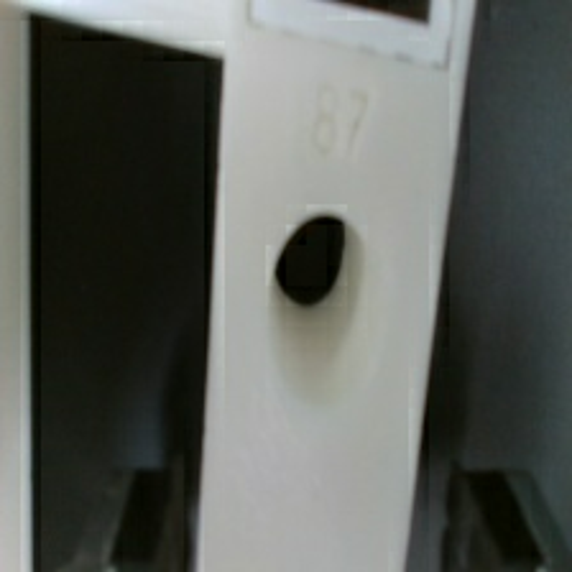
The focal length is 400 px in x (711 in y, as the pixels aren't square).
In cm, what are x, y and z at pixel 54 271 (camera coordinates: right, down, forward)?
(-4.8, -0.1, 8.3)

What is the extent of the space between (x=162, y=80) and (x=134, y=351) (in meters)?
0.032

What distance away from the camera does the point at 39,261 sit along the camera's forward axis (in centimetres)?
8.3

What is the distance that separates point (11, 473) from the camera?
0.086m

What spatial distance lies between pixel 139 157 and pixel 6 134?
0.024 meters

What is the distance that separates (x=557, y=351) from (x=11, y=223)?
115 millimetres

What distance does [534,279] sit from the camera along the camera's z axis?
0.287ft

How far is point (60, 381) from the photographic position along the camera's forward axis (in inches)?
3.39

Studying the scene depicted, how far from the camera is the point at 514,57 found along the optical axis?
81 millimetres

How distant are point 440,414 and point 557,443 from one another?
0.092 feet

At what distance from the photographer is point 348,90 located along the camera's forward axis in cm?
5.6

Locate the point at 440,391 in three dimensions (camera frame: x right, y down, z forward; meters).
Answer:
(0.033, 0.014, 0.090)

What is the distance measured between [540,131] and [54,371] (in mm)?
105

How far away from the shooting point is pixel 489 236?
0.086 m

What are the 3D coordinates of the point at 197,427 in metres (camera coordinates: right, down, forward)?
(-0.020, 0.018, 0.089)

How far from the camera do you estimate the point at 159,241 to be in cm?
8.3

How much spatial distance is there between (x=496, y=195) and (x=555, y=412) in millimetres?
33

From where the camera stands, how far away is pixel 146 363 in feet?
0.284
